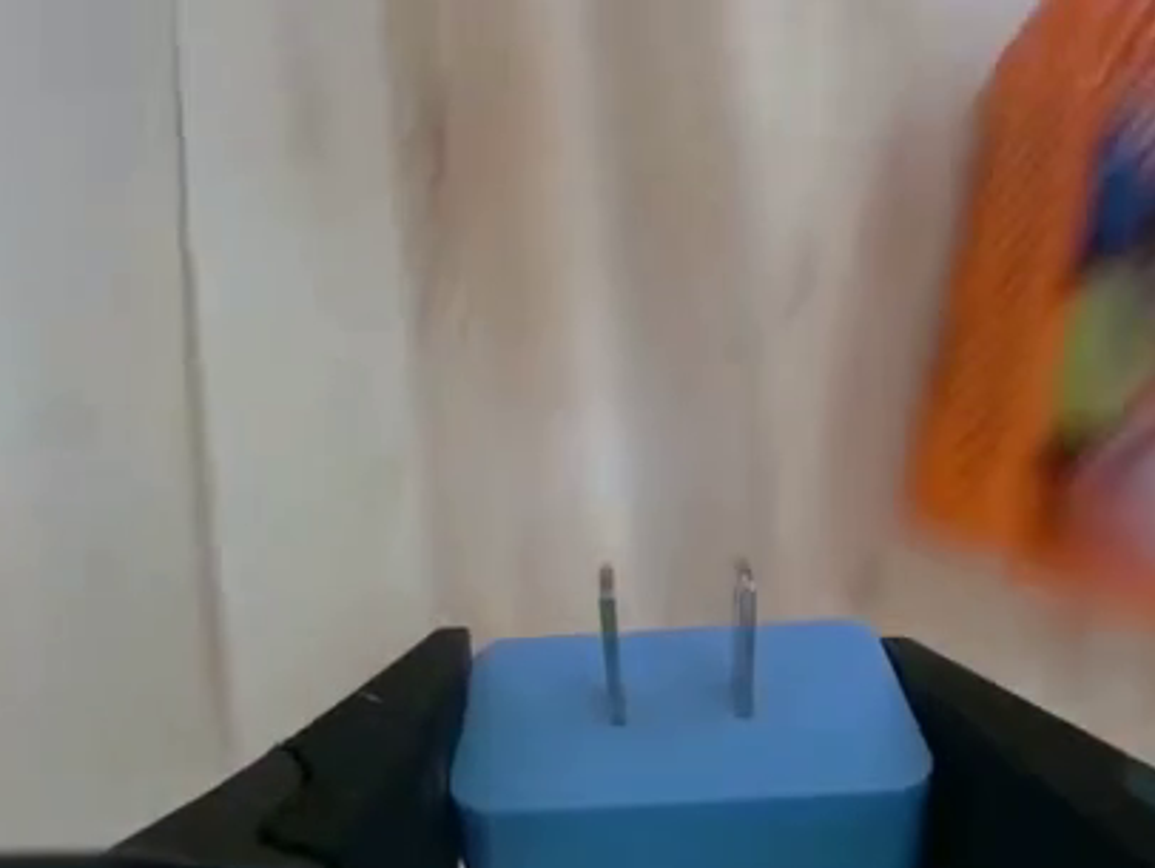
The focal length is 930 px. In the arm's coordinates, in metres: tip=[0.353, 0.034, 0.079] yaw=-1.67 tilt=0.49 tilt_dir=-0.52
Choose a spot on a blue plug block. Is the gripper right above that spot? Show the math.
Blue plug block: pixel (692, 769)
Where the gripper would land: (676, 677)
Gap right in the image: about -0.006 m
Gap up in the image: about -0.006 m
Image right, in the arm's axes = (cos(yaw), sin(yaw)) = (cos(-1.67), sin(-1.67)) = (-0.099, -0.995)
Image up, in the arm's axes = (-sin(yaw), cos(yaw)) = (0.995, -0.099)
Move = gap right * image right + gap up * image up = -0.006 * (-0.099, -0.995) + (-0.006) * (0.995, -0.099) = (-0.005, 0.007) m
New position = tip + move = (0.353, 0.034) + (-0.005, 0.007) = (0.348, 0.041) m
Length of the move = sqrt((-0.005)^2 + 0.007^2) = 0.009 m
Lined up (within 0.02 m)? 0.009 < 0.02, so yes
